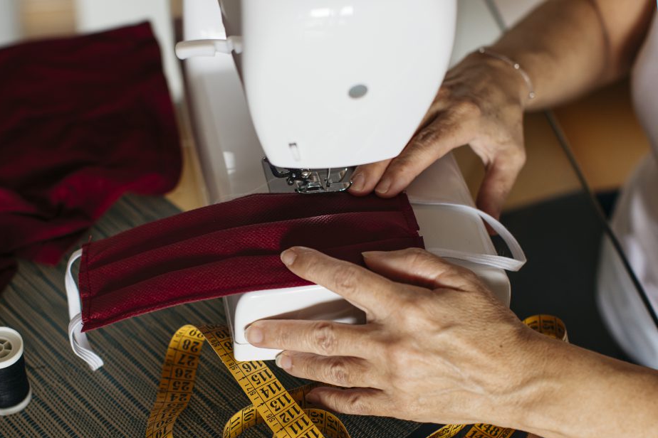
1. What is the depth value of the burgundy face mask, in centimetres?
approximately 62.0 cm
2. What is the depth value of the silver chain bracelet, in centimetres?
approximately 76.0 cm
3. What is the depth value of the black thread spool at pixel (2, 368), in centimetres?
approximately 61.2 cm
